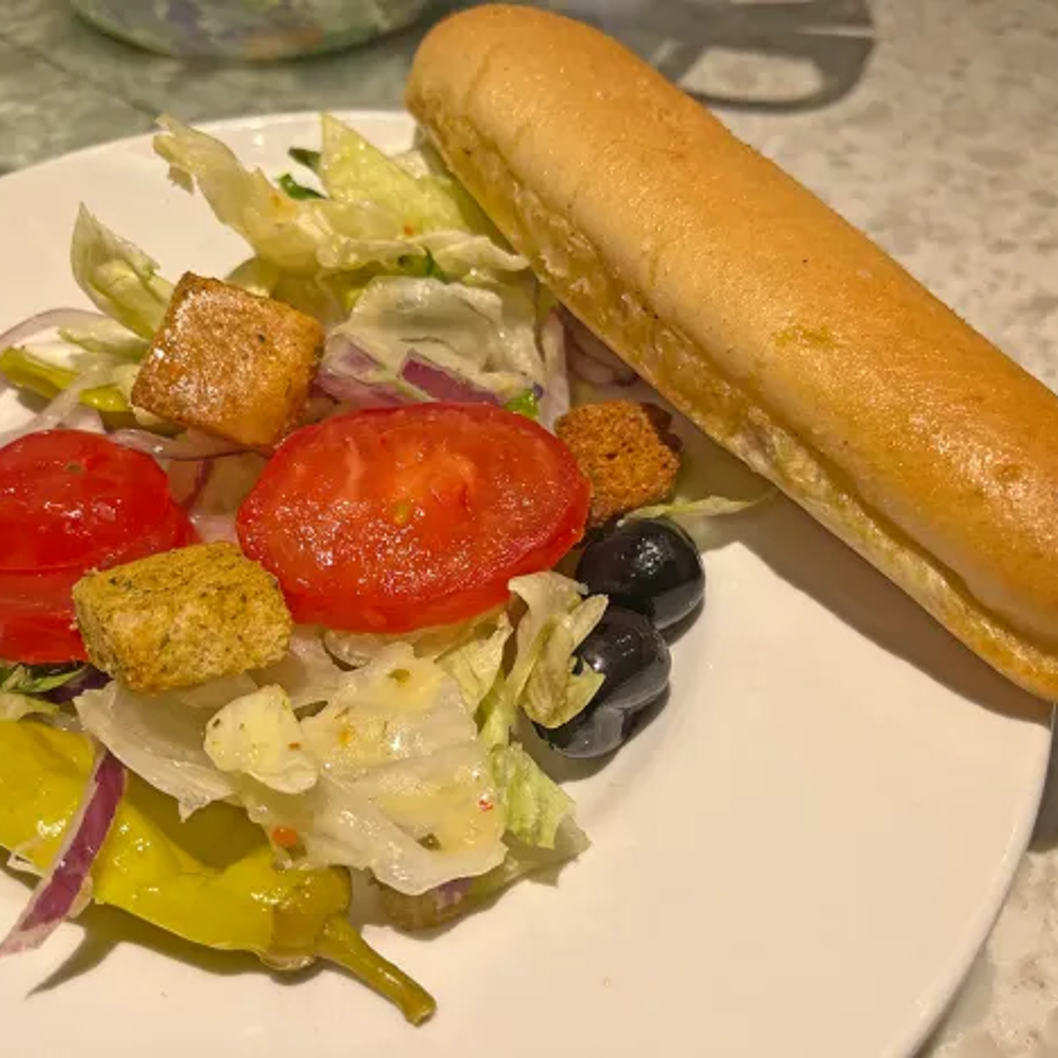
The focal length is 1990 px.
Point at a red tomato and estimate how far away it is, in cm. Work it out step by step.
Position in the image: (410, 514)
Edges: (243, 541), (586, 487)
Apparent span = √((586 - 243)² + (541 - 487)²) = 347 px
Actual span ≈ 4.8 cm
Depth = focal length · actual span / apparent span = 1990 · 4.8 / 347 = 27.5 cm
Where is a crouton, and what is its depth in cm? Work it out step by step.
Position in the image: (181, 618)
Edges: (77, 622), (285, 611)
Apparent span = √((285 - 77)² + (622 - 611)²) = 208 px
Actual span ≈ 2.7 cm
Depth = focal length · actual span / apparent span = 1990 · 2.7 / 208 = 25.8 cm
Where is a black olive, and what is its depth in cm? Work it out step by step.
Position in the image: (620, 686)
Edges: (579, 756), (647, 618)
Apparent span = √((647 - 579)² + (756 - 618)²) = 154 px
Actual span ≈ 2.0 cm
Depth = focal length · actual span / apparent span = 1990 · 2.0 / 154 = 25.8 cm
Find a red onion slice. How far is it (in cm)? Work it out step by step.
Position in the image: (71, 860)
Edges: (19, 952), (120, 762)
Apparent span = √((120 - 19)² + (952 - 762)²) = 215 px
Actual span ≈ 2.7 cm
Depth = focal length · actual span / apparent span = 1990 · 2.7 / 215 = 25.0 cm
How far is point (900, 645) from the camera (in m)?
0.269
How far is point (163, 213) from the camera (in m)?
0.332
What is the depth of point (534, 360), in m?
0.319
